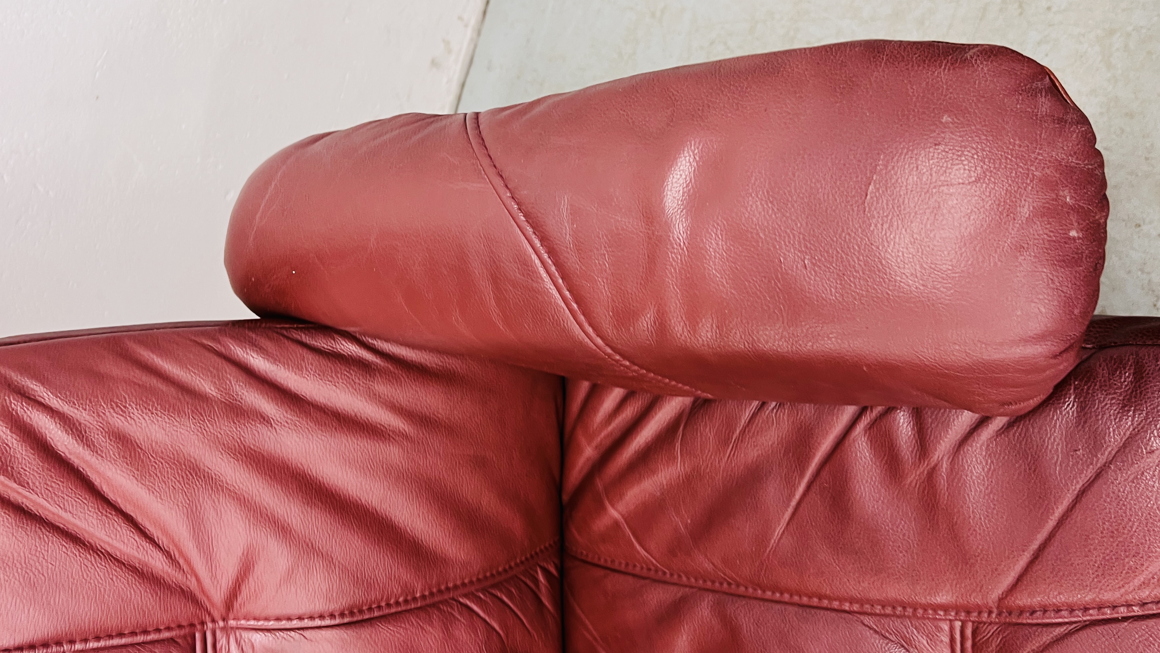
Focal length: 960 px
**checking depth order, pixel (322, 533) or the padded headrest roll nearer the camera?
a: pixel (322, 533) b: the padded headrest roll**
b

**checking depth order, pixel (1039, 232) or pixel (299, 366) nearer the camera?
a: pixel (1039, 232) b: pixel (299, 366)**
a

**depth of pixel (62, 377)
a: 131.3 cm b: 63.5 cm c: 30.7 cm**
b

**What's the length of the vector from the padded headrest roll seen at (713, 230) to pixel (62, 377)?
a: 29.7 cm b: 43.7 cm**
b

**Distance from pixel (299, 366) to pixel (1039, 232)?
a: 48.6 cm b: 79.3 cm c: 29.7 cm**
a

